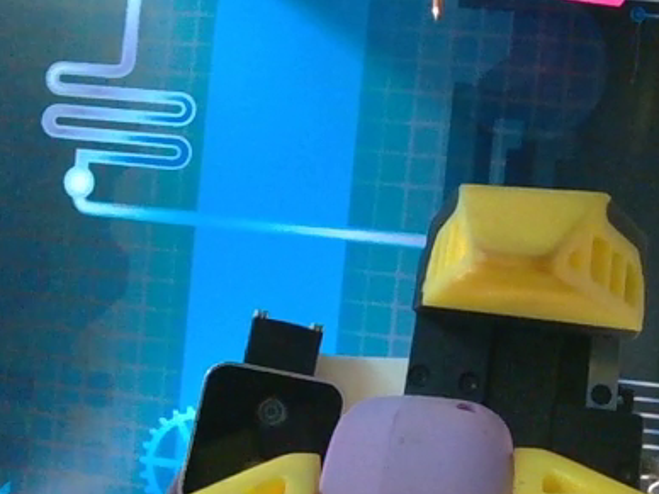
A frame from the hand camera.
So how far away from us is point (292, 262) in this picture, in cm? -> 82.2 cm
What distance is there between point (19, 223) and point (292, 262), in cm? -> 36.0 cm
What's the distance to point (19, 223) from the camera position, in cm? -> 89.4 cm
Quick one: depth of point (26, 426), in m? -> 0.901 m
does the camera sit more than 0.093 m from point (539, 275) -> yes
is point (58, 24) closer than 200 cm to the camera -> yes
